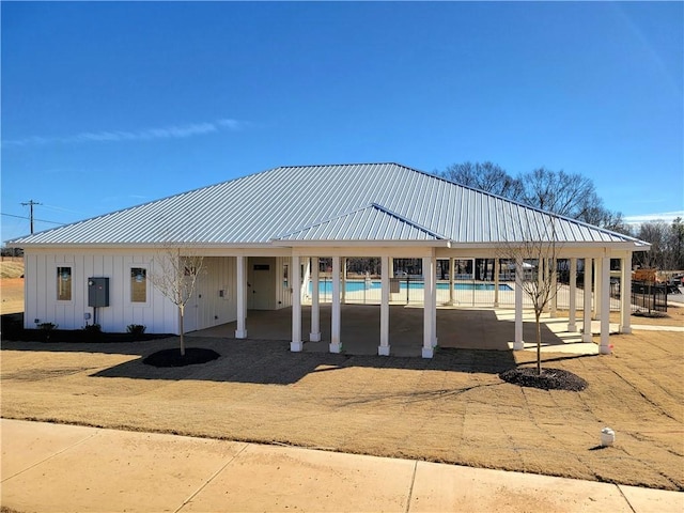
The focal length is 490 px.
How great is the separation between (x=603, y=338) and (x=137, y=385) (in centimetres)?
1155

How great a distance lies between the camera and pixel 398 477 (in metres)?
4.99

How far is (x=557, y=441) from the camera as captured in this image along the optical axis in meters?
6.18

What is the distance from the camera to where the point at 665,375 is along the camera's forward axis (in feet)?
35.2

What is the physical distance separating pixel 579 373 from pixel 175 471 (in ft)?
29.9

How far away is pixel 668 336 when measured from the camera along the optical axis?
16.2 metres

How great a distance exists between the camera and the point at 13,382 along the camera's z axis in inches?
404

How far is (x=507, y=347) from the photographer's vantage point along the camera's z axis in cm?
1392

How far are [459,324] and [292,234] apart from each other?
8691mm

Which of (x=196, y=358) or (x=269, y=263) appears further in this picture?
(x=269, y=263)

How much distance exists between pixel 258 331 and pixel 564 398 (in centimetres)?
1037

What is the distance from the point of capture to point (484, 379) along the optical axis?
10.3 metres

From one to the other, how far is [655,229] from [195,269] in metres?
75.6

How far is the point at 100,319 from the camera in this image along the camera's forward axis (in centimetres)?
1648

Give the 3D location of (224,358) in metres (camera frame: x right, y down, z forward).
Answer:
(-2.99, 2.60, 12.52)

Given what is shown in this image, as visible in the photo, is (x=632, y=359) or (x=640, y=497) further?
(x=632, y=359)

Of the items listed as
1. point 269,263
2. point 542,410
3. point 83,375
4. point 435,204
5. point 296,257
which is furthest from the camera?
point 269,263

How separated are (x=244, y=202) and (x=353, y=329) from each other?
257 inches

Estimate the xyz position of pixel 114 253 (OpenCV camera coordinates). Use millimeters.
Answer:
(-7547, -89, 16312)

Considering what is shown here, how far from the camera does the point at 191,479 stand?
4988 millimetres

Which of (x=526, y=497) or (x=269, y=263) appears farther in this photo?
(x=269, y=263)

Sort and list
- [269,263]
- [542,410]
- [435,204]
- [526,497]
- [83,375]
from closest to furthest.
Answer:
[526,497], [542,410], [83,375], [435,204], [269,263]

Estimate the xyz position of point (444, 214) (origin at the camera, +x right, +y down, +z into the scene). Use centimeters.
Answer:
(339, -140, 1630)
